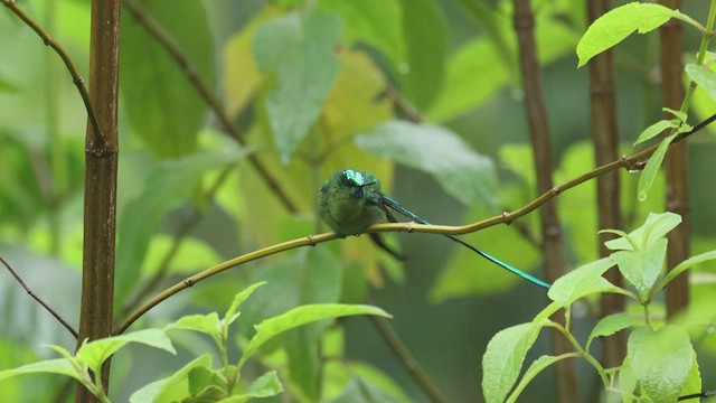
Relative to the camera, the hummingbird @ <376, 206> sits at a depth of 31.2 in.
